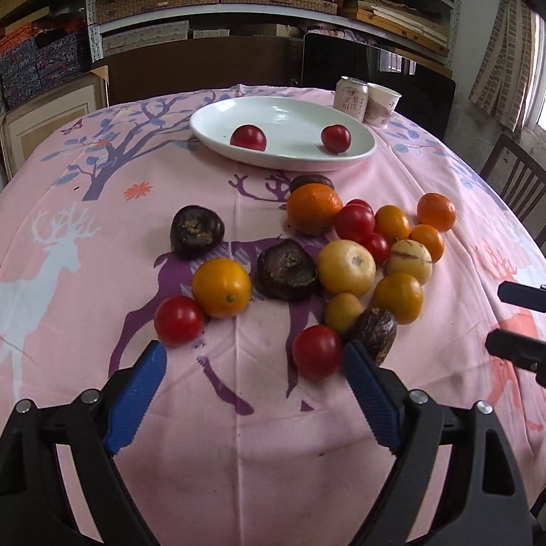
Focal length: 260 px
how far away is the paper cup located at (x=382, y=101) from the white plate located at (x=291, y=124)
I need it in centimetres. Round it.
~20 centimetres.

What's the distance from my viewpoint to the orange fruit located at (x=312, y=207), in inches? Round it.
~7 inches.

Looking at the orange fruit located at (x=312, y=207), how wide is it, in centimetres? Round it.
~4 centimetres.

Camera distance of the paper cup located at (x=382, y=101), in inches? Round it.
~14 inches.

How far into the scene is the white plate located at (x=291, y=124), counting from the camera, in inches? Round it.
~14 inches.

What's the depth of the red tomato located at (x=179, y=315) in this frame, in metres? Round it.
~0.14 metres.

